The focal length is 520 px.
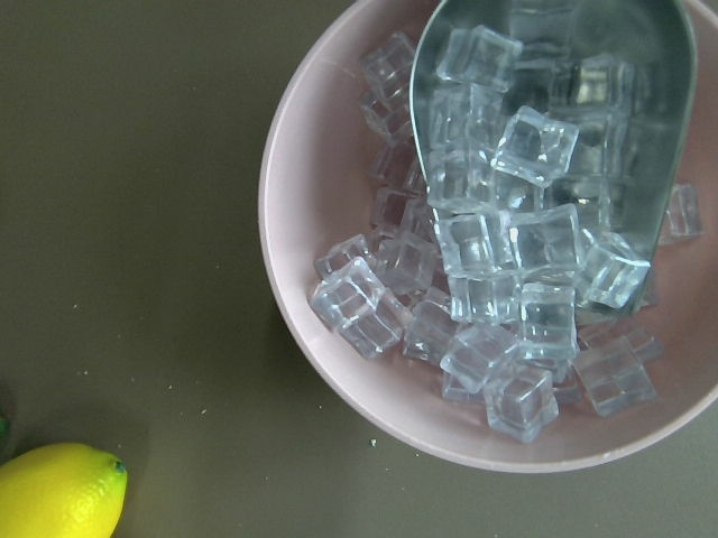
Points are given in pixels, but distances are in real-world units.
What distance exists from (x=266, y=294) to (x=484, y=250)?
0.142 metres

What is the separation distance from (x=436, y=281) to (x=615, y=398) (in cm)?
8.8

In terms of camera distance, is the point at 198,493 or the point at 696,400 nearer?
the point at 696,400

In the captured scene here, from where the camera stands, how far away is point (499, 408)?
0.710 ft

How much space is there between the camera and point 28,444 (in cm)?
30.8

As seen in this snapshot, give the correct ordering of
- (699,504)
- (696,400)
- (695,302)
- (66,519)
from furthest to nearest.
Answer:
(699,504)
(66,519)
(695,302)
(696,400)

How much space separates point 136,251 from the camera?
0.306 metres

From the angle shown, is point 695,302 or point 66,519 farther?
point 66,519

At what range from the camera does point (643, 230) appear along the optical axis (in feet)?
0.656

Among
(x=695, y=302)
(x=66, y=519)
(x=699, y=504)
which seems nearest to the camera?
(x=695, y=302)

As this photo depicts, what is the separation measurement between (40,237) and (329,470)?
8.64 inches

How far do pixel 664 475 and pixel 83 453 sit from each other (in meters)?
0.317

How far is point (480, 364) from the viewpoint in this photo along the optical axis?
217mm

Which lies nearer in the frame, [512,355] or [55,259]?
[512,355]

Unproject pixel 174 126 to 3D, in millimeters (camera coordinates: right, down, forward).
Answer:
(-109, -83, 305)

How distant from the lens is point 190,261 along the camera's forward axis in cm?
30.4

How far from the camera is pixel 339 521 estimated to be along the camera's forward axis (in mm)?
297

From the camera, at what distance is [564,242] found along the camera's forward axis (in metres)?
0.199

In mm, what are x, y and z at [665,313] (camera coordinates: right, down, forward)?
(140, 21, 237)

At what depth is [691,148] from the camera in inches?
8.98

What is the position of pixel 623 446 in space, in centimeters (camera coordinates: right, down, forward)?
(9.8, 6.7, 19.3)

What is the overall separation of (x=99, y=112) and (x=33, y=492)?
0.689ft

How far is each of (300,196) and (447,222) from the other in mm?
66
